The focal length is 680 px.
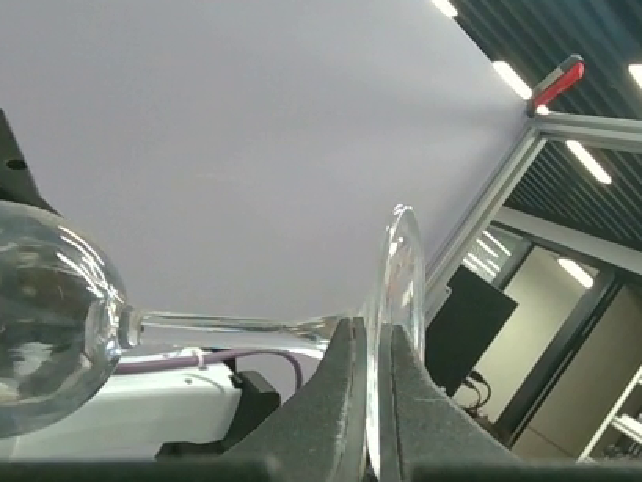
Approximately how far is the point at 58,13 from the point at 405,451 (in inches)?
31.42

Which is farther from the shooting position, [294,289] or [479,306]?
[479,306]

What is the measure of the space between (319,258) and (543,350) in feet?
15.12

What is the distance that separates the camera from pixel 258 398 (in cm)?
52.4

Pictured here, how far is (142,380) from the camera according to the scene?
0.49 m

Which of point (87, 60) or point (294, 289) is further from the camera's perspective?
point (294, 289)

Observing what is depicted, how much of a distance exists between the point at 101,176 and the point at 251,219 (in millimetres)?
190

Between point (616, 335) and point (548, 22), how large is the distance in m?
2.55

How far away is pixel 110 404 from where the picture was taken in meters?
0.47

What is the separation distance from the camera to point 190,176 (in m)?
0.86

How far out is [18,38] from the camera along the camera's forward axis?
758 millimetres

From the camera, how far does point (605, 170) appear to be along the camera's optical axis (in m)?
4.47

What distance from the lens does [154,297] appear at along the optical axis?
871 millimetres

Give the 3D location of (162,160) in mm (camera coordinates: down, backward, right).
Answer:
(-97, -840, -189)

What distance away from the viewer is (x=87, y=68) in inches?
31.03

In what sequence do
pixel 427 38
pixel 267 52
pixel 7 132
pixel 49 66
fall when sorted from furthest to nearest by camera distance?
pixel 427 38
pixel 267 52
pixel 49 66
pixel 7 132

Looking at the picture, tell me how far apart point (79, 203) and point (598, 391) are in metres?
4.67

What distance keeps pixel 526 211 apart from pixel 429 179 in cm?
511.6

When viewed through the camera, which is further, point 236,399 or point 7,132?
point 236,399

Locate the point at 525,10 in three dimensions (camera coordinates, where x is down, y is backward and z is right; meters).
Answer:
(-1.207, -3.443, 1.071)

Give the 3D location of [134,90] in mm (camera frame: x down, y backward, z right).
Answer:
(-175, -811, -215)

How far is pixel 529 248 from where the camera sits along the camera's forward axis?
571.6cm

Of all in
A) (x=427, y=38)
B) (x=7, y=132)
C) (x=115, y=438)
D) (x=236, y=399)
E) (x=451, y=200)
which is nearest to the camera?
(x=7, y=132)
